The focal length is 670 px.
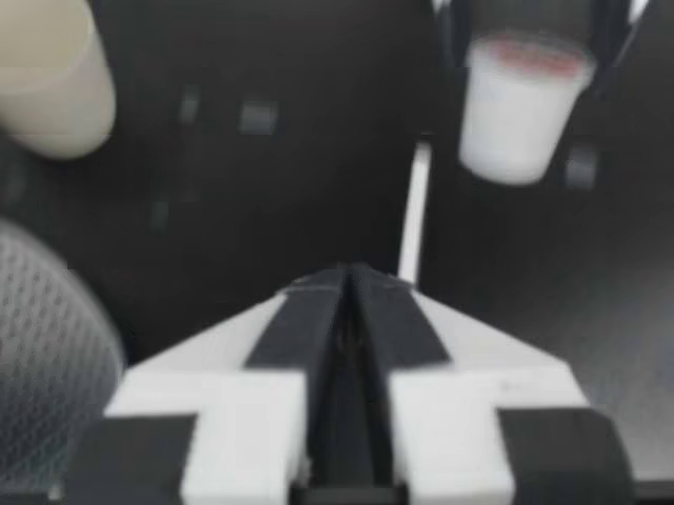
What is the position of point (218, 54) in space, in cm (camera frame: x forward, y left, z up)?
(34.4, 7.1, 10.0)

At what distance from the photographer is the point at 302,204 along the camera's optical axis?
316mm

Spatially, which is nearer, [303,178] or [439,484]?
[439,484]

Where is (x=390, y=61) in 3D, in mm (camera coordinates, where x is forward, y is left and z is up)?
(346, -17, 97)

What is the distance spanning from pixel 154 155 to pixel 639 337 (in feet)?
0.785

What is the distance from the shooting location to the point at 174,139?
0.325 m

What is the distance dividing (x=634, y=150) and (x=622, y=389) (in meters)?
0.120

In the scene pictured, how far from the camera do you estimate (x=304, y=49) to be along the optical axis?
1.137 ft

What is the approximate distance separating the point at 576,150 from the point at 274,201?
0.149 metres

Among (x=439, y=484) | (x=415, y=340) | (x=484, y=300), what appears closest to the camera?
(x=439, y=484)

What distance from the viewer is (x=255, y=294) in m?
0.301

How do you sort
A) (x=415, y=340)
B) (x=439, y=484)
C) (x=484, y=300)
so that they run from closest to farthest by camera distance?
(x=439, y=484)
(x=415, y=340)
(x=484, y=300)

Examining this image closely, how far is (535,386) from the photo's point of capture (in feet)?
0.210

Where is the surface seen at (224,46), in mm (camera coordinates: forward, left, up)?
(346, 68, 104)

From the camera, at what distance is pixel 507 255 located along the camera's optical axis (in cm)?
30.9

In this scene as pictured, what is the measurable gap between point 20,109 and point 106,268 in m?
0.077

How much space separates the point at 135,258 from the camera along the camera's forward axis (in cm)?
30.4

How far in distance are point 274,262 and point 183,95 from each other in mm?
100

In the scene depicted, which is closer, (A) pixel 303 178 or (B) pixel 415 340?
(B) pixel 415 340

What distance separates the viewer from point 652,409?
29.0 centimetres

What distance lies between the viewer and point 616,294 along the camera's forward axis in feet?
1.001

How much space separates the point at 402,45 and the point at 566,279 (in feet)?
0.481

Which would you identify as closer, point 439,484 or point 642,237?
point 439,484
